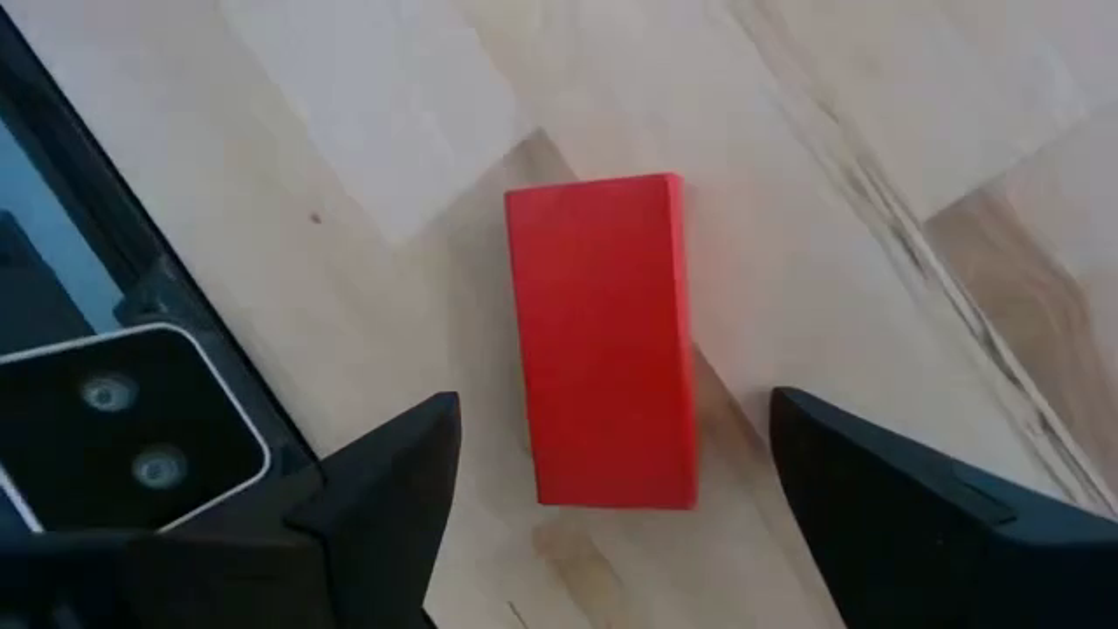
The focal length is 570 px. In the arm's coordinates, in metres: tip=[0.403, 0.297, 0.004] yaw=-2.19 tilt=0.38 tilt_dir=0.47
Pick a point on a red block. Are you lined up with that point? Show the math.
Red block: pixel (603, 341)
Spot straight below the gripper: (624, 410)
Offset right in the image ~ -0.002 m
Offset up in the image ~ 0.015 m
Image right, in the arm's axes = (cos(yaw), sin(yaw)) = (cos(-2.19), sin(-2.19)) = (-0.580, -0.814)
Image up, in the arm's axes = (-sin(yaw), cos(yaw)) = (0.814, -0.580)
Move = offset right * image right + offset up * image up = -0.002 * (-0.580, -0.814) + 0.015 * (0.814, -0.580) = (0.013, -0.007) m
Target = tip + move = (0.403, 0.297) + (0.013, -0.007) = (0.416, 0.290) m
Length of the move = sqrt(0.013**2 + (-0.007)**2) = 0.015 m
Lined up (within 0.02 m)? 0.015 < 0.02, so yes
